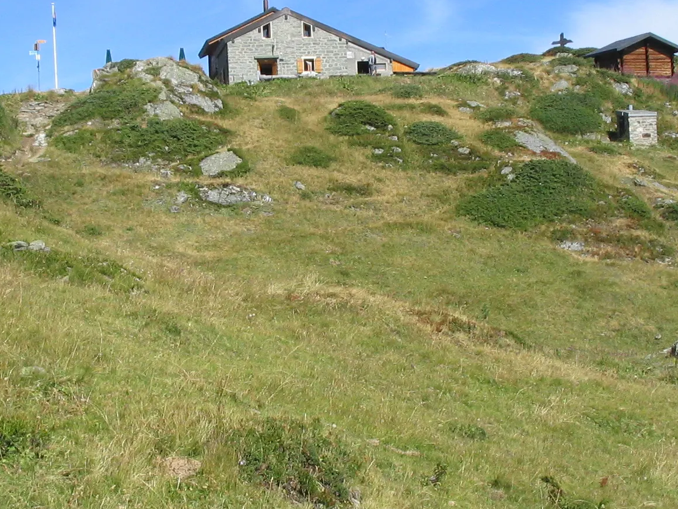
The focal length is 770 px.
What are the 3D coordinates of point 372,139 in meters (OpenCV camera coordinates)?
(2.09, -7.18, 47.69)

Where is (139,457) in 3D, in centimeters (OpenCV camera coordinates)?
(-221, 224, 855)

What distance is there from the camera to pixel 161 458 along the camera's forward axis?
8.87 meters

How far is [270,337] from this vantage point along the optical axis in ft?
55.5

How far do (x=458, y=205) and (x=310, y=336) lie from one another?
2313cm

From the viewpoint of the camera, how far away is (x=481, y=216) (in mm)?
38675

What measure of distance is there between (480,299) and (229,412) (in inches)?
802

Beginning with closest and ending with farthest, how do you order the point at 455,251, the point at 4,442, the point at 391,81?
the point at 4,442 < the point at 455,251 < the point at 391,81

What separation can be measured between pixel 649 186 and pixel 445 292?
20624 mm

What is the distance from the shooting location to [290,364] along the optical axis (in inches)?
591

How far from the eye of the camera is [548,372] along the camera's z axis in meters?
18.9

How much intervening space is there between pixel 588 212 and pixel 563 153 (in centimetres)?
905

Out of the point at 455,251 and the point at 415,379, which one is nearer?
the point at 415,379

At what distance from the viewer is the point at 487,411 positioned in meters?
15.3

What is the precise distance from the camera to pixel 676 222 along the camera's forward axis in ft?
130

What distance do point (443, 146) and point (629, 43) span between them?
103 feet

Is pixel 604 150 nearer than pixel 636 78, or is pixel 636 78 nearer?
pixel 604 150

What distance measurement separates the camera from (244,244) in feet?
108

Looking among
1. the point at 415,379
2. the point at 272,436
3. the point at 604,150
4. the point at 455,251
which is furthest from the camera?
the point at 604,150

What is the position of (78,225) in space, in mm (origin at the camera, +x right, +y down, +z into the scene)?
(-11174, -1255, 32684)

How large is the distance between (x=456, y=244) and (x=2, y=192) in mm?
19676

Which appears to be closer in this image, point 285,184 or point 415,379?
point 415,379

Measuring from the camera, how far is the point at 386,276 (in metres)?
30.9
